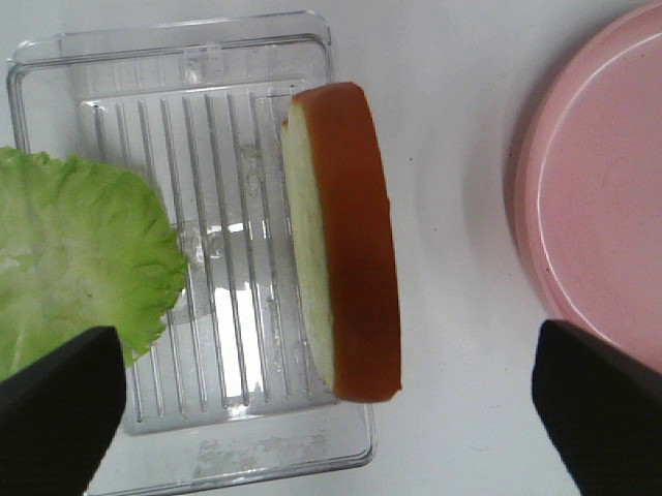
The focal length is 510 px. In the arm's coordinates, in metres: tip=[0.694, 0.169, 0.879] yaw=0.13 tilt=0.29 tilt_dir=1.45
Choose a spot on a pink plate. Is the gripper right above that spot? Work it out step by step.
Pink plate: at (590, 171)
Going straight down, the gripper lands at: (323, 341)
Offset right in the picture ≈ 0.150 m
Offset up in the picture ≈ 0.051 m
Picture right, in the arm's axes = (cos(yaw), sin(yaw)) = (cos(0.13), sin(0.13)) = (0.992, 0.130)
Picture up, in the arm's axes = (-sin(yaw), cos(yaw)) = (-0.130, 0.992)
Move = offset right × picture right + offset up × picture up = 0.150 × (0.992, 0.130) + 0.051 × (-0.130, 0.992) = (0.142, 0.070) m
Target = tip + move = (0.694, 0.169) + (0.142, 0.070) = (0.836, 0.239) m
Length of the move = √(0.142² + 0.070²) = 0.158 m
Lined up (within 0.02 m)? 0.158 ≥ 0.02, so no
